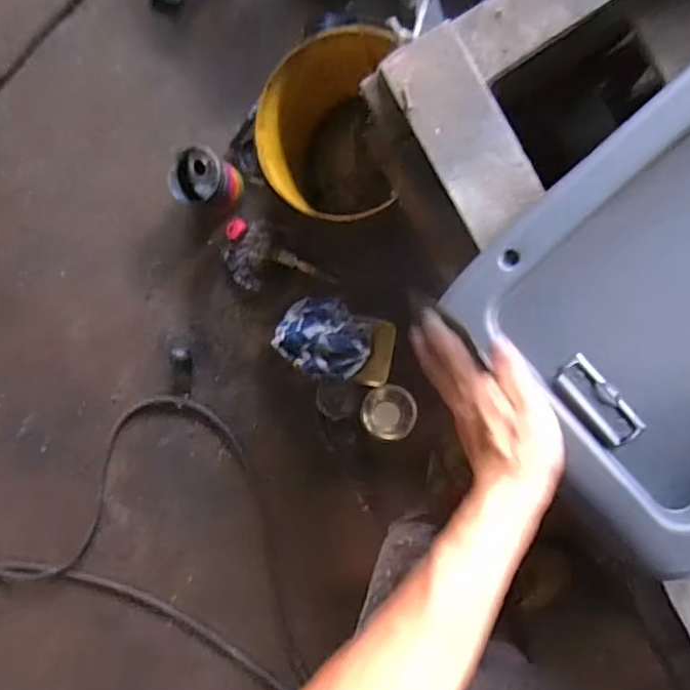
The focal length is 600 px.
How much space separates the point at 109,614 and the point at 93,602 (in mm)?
44

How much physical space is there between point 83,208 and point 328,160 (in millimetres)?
563

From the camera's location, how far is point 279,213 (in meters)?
1.171

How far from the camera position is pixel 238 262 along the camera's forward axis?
1.208 m

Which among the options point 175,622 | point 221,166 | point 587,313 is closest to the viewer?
point 587,313

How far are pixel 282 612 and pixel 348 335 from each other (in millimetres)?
645

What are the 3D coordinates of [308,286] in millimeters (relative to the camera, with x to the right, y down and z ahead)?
(-73, -114, 1184)

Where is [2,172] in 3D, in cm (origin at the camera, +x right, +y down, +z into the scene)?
(-72.1, -36.1, 126.9)

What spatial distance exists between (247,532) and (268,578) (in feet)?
0.342

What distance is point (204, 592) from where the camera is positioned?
1267 millimetres

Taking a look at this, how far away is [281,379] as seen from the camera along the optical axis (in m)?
1.202

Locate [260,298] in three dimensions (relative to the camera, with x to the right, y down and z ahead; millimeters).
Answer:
(-169, -92, 1208)

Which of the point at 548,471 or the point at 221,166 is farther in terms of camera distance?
the point at 221,166

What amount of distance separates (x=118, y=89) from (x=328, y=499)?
0.938 m

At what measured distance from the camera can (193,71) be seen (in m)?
1.230

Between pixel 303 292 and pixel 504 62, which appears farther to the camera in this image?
pixel 303 292

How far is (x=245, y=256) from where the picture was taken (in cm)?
120.4

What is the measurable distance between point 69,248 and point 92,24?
1.486 ft

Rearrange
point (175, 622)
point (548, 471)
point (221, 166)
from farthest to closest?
point (175, 622)
point (221, 166)
point (548, 471)

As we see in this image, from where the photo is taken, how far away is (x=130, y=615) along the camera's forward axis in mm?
1301

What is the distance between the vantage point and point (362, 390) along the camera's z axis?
1.021m

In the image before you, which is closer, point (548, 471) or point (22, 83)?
point (548, 471)

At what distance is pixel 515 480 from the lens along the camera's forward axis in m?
0.369
